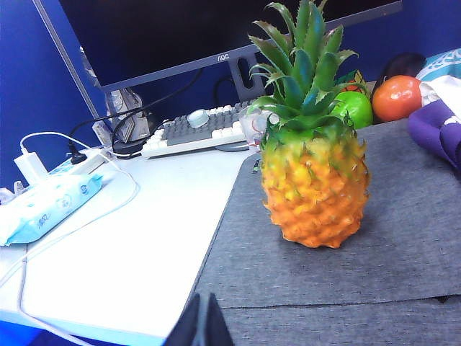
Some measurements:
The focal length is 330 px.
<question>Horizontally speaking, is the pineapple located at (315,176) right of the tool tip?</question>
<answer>yes</answer>
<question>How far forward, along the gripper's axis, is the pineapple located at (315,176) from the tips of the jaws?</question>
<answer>17.7cm</answer>
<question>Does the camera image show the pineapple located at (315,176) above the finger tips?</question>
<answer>yes</answer>
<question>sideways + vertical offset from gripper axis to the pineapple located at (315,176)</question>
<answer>right: 7.5cm, down: 6.8cm</answer>
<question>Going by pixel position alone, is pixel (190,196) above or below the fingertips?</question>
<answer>above</answer>
